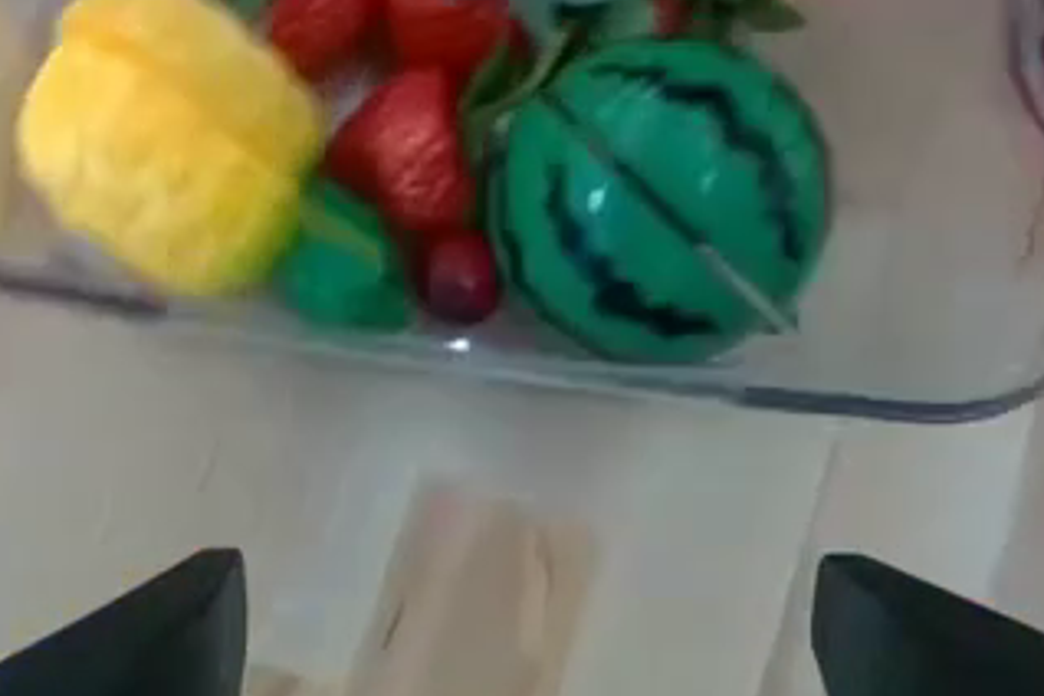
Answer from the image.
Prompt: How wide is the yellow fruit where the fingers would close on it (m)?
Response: 0.049 meters.

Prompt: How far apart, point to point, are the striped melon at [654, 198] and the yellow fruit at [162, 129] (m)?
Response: 0.083 meters.

